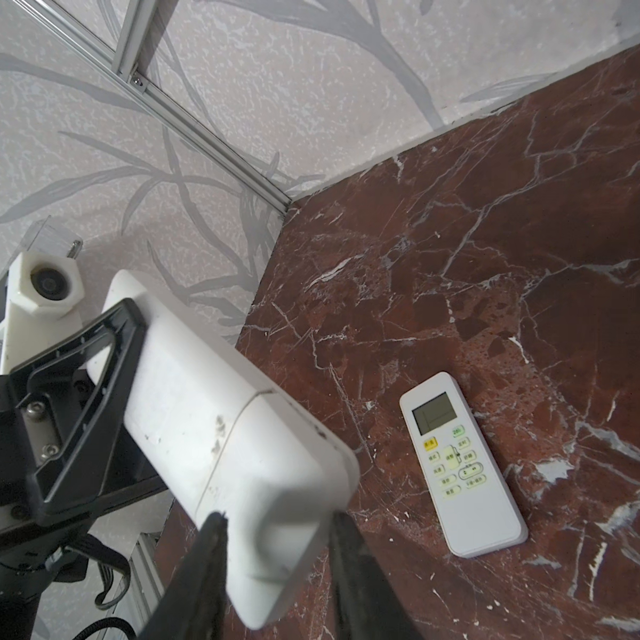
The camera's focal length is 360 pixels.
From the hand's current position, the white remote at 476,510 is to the right.
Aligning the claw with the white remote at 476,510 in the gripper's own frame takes 15.2 centimeters right and 14.7 centimeters down.
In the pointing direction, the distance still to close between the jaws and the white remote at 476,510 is 11.5 centimeters.
